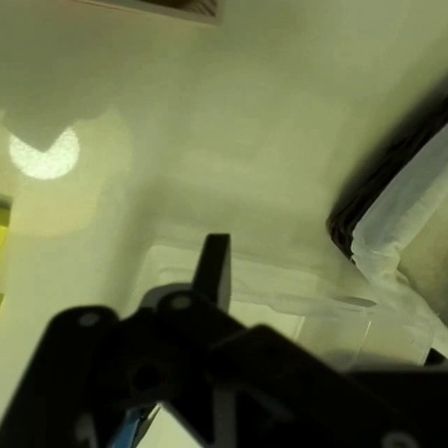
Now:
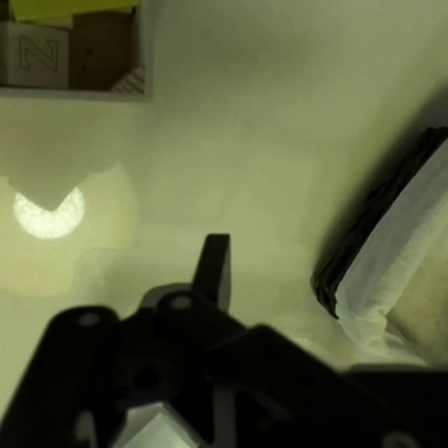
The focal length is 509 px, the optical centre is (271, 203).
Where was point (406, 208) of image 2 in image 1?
[428, 160]
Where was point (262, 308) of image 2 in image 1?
[279, 244]
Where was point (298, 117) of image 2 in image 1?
[336, 65]
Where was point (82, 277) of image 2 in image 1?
[123, 188]
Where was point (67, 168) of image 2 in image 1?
[123, 82]
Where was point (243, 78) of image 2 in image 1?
[292, 19]
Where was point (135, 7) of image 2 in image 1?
out of view
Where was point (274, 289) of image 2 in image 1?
[293, 225]
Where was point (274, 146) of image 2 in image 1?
[311, 90]
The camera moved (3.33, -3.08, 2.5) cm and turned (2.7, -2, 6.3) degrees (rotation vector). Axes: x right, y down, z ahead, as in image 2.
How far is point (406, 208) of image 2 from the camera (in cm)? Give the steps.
Same point in image 1: (428, 160)
Lens distortion: small
Without the rotation = (428, 160) rotated by (-2.7, 2, -6.3) degrees = (443, 166)
Disparity in y = 166 - 208 = -42 px
Pixels from centre = 166 - 203 = -37 px
Depth = (focal length * move down - pixels from centre * move ahead) / disparity = (509 * (-3.08) - (-37) * 2.5) / (-42) = (-1567.72 - (-92.5)) / (-42) = -1475.22 / (-42) = 35.1 cm
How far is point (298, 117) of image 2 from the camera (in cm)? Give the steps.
Same point in image 1: (336, 65)
Lens distortion: small
Without the rotation = (336, 65) rotated by (-2.7, 2, -6.3) degrees = (339, 83)
Disparity in x = 339 - 298 = 41 px
Pixels from centre = 339 - 271 = 68 px
Depth = (focal length * move right - pixels from centre * move ahead) / disparity = (509 * 3.33 - 68 * 2.5) / 41 = (1694.97 - 170) / 41 = 1524.97 / 41 = 37.2 cm
